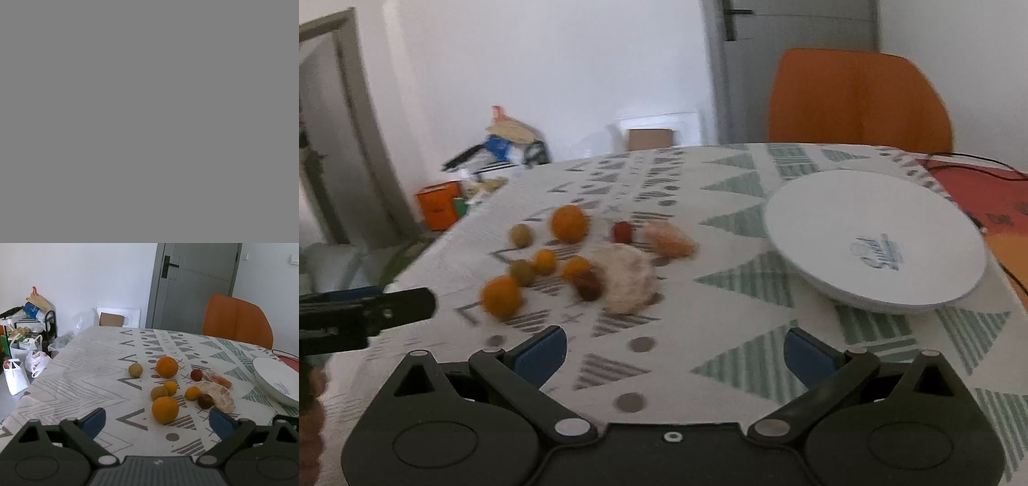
Using depth, how far is the patterned tablecloth at 85,362 from pixel 270,289? Measure in inches. Roughly is fine.
=> 57 inches
Of the two, the orange chair at 237,321 and pixel 270,289, which is closest to the camera?
=> The orange chair at 237,321
How much is the distance from pixel 229,360 to pixel 62,314? Measure in inches. Roughly is fine.
=> 69 inches
Could you estimate how far the patterned tablecloth at 85,362 is from the camera? Measure in inches. Roughly is fine.
=> 13 inches
Depth to the grey door at 196,269, please. Measure in inches. Roughly is fine.
=> 59 inches
Tell me how far it is between the grey door at 196,269 and the orange chair at 237,321. Measure in inches. Roughly is fine.
=> 38 inches
Tell me how far into the scene pixel 79,353 sits, measured from the camera. Measure in inches. Roughly is fine.
=> 15 inches
Depth-wise, which is further back, pixel 229,360 or pixel 51,338?
=> Pixel 51,338
